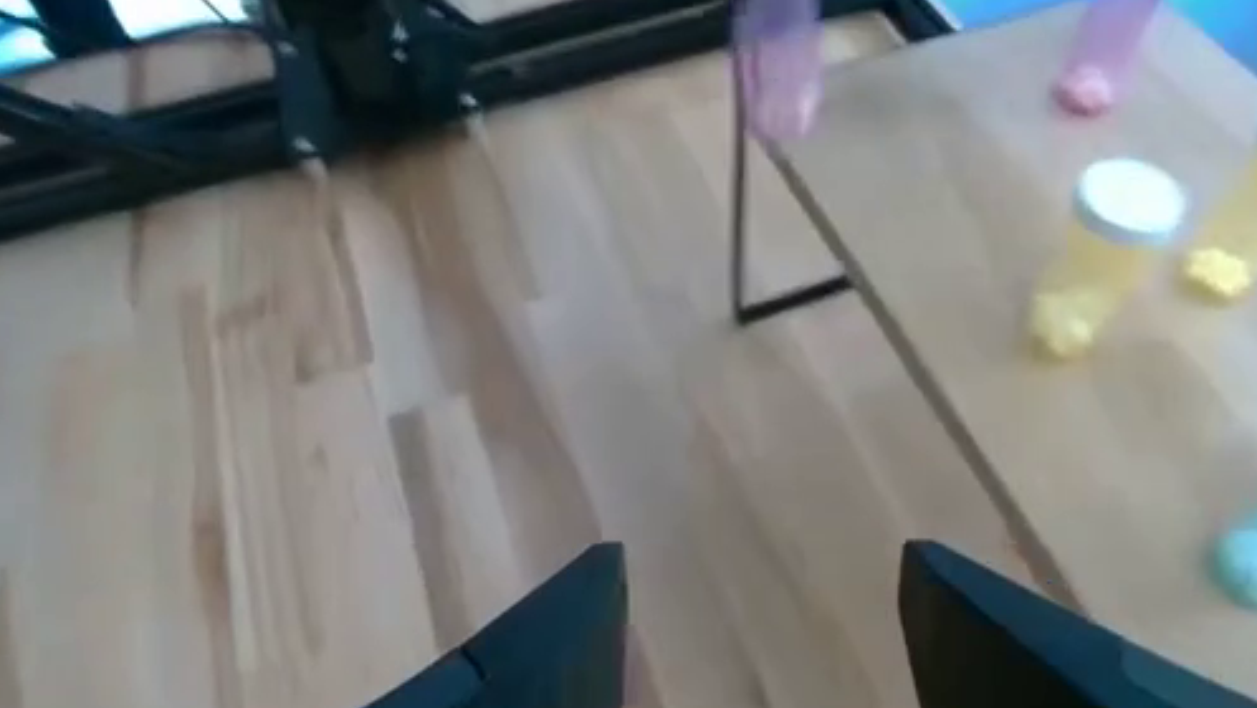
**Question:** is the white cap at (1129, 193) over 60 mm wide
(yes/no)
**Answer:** No.

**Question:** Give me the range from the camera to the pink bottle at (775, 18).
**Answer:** It's 24.7 cm away.

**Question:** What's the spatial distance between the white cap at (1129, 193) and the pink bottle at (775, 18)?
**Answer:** They're about 11.4 cm apart.

